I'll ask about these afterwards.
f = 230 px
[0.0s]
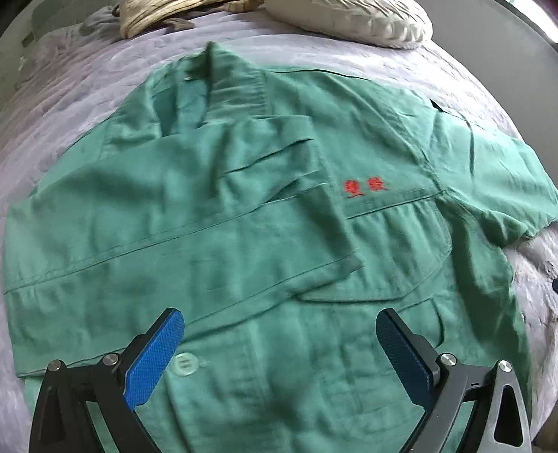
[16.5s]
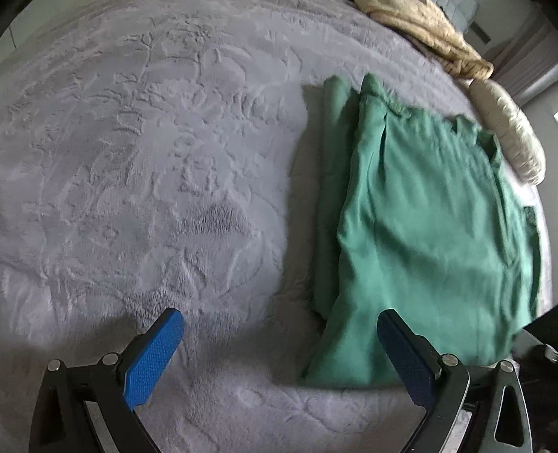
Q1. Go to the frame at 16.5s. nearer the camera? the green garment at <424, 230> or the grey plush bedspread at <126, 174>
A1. grey plush bedspread

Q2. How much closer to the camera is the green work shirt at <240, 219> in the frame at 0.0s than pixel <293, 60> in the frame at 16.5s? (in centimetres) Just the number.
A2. 3.7

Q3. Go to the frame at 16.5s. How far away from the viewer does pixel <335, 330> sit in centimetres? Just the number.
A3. 12.2

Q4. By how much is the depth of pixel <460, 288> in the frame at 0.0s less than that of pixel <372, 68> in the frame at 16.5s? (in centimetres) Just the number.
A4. 10.6

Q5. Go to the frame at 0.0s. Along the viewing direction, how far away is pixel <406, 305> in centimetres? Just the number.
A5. 14.0

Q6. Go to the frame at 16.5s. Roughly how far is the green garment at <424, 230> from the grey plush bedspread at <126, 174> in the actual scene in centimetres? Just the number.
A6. 22.1

